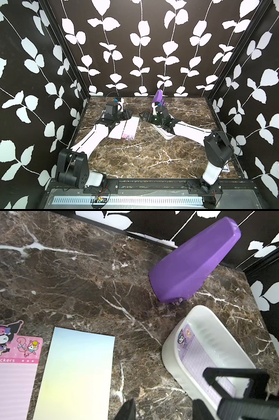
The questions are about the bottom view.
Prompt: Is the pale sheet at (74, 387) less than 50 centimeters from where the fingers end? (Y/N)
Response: Y

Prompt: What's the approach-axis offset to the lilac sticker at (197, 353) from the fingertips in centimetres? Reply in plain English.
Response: About 25.1 centimeters.

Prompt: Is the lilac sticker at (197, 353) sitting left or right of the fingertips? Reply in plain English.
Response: Looks like right.

